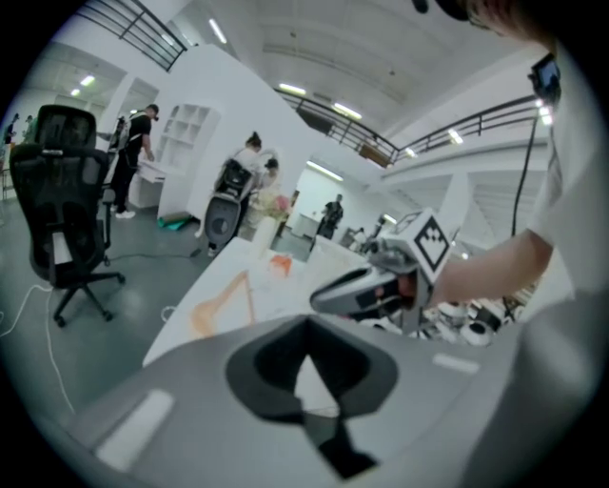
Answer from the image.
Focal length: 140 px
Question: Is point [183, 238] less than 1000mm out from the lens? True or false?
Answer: False

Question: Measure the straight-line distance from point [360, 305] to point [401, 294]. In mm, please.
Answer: 60

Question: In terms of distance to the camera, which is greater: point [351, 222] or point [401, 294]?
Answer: point [351, 222]

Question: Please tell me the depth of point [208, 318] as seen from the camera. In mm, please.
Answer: 281

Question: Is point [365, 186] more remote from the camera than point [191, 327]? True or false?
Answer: True

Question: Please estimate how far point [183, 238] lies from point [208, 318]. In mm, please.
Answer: 1987

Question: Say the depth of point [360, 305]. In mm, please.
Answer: 147

